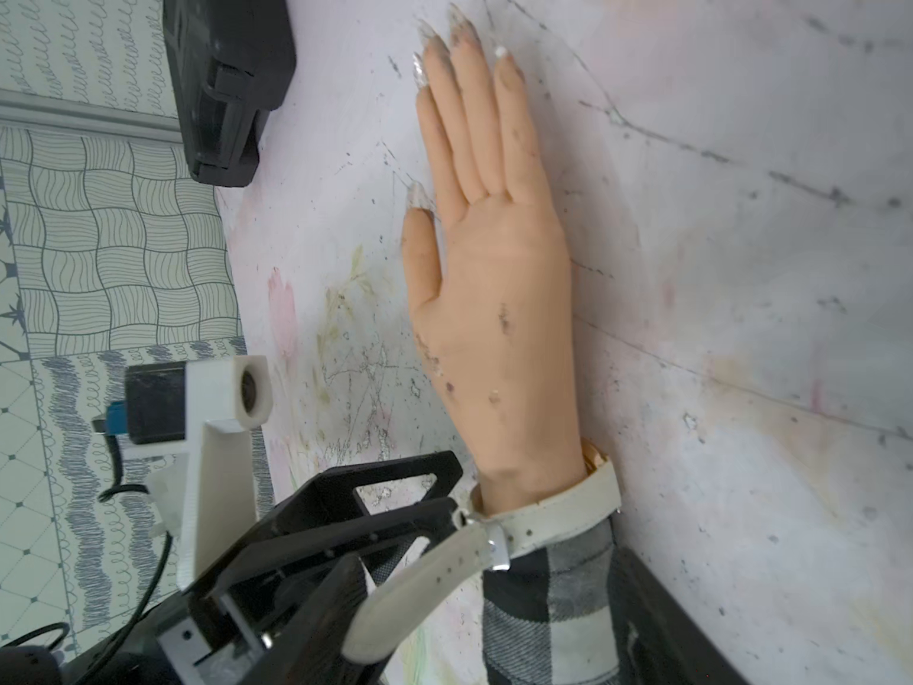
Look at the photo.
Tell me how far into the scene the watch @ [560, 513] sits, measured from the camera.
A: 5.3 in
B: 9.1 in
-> A
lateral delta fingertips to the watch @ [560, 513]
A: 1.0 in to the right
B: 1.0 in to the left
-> A
